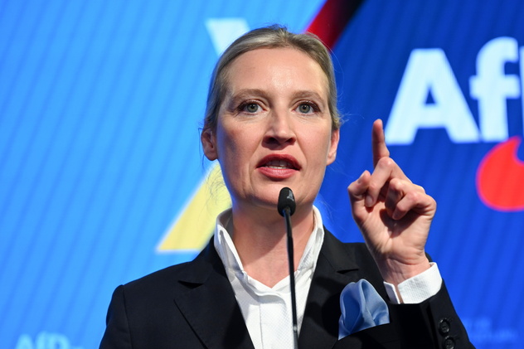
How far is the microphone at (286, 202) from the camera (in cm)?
362.3
